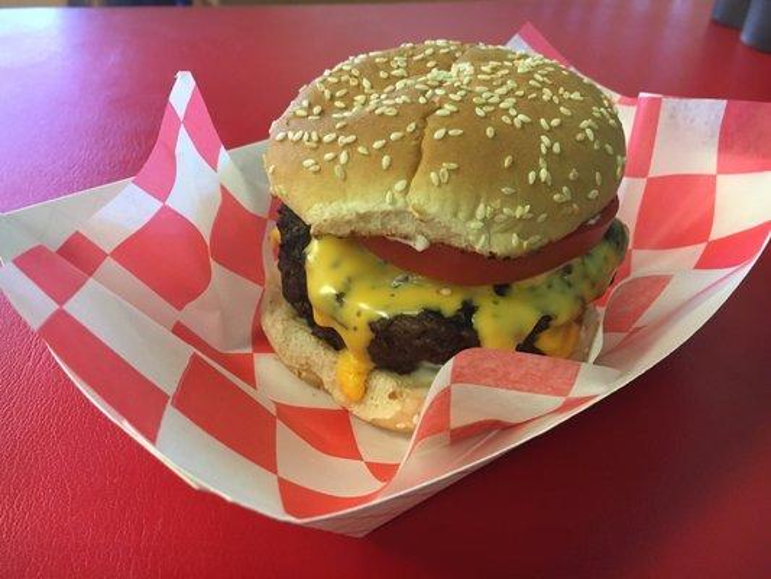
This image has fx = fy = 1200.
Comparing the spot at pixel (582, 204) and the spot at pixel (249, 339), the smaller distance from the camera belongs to the spot at pixel (582, 204).
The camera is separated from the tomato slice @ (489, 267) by 14.0 inches.
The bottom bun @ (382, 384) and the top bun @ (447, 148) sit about 3.0 inches from each other.
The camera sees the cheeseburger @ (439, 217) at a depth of 13.5 inches.
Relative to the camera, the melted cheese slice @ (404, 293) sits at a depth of 14.3 inches.
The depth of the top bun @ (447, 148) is 13.7 inches.
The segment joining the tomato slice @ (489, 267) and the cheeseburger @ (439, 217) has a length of 1.0 inches.
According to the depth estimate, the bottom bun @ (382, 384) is 14.7 inches from the camera.
